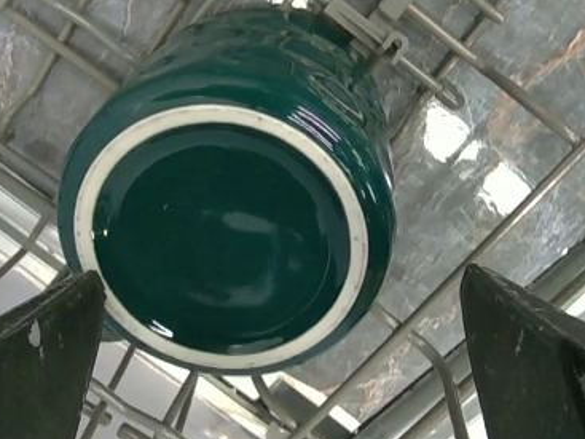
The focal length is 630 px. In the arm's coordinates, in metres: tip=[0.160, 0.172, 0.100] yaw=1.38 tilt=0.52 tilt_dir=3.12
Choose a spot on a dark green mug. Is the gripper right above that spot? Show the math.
Dark green mug: pixel (225, 198)
Spot straight below the gripper: (282, 283)
Error right in the image ≈ -0.012 m
Error up in the image ≈ 0.021 m
Image right, in the arm's axes = (cos(yaw), sin(yaw)) = (cos(1.38), sin(1.38)) = (0.190, 0.982)
Image up, in the arm's axes = (-sin(yaw), cos(yaw)) = (-0.982, 0.190)
Move = error right × image right + error up × image up = -0.012 × (0.190, 0.982) + 0.021 × (-0.982, 0.190) = (-0.023, -0.008) m
Target = tip + move = (0.160, 0.172) + (-0.023, -0.008) = (0.137, 0.164) m
Length of the move = √((-0.023)² + (-0.008)²) = 0.024 m
Lined up (within 0.02 m)? 0.024 ≥ 0.02, so no
